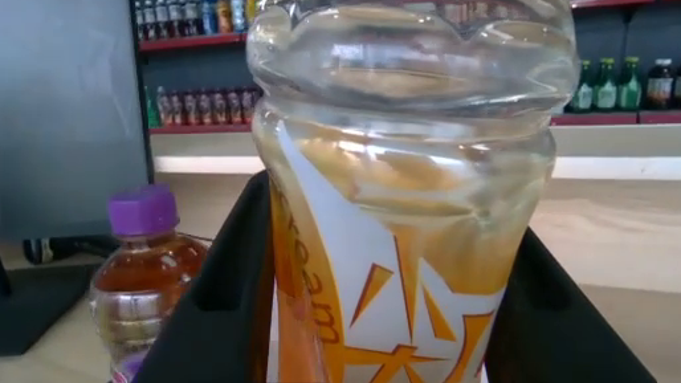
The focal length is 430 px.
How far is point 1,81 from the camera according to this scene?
0.473m

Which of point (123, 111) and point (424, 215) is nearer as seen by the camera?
point (424, 215)

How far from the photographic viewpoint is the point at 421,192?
0.240 ft

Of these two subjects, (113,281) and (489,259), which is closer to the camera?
(489,259)

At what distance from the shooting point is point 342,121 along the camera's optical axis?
0.248 feet

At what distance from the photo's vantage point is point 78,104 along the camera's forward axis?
46.9 centimetres

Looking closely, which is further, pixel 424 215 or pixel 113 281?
pixel 113 281

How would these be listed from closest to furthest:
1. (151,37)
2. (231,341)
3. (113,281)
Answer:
(231,341) < (113,281) < (151,37)

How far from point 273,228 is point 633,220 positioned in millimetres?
486

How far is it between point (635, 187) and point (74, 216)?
23.67 inches

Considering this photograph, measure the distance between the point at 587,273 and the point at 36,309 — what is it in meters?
0.650

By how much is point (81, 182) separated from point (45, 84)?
0.113 meters

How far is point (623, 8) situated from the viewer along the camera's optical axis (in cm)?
165.7

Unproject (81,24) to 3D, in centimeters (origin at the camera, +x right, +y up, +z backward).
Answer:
(-27.6, 17.8, -46.1)

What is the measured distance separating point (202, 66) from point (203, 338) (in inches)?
81.99

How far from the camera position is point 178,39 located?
1778 millimetres

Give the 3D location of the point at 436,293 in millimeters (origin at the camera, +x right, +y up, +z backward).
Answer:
(17, -18, -79)

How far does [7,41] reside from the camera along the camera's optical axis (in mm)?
466

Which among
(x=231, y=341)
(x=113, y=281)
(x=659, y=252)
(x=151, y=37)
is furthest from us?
(x=151, y=37)

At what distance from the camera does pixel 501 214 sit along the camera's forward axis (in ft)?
0.254

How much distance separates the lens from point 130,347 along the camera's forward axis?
0.625ft

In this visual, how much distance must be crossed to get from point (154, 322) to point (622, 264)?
48.6 cm

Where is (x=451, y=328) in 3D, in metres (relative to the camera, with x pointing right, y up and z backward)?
(0.021, -0.026, -0.082)
